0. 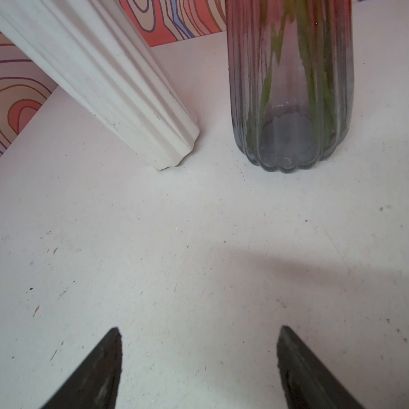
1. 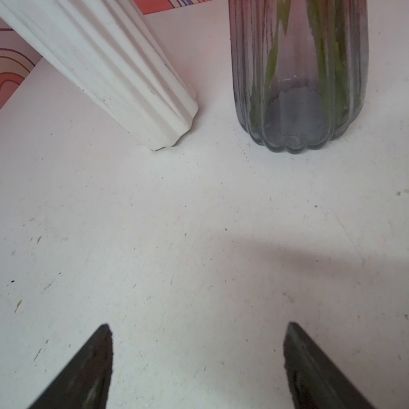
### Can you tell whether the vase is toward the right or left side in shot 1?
right

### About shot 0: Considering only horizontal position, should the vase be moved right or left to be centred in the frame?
left

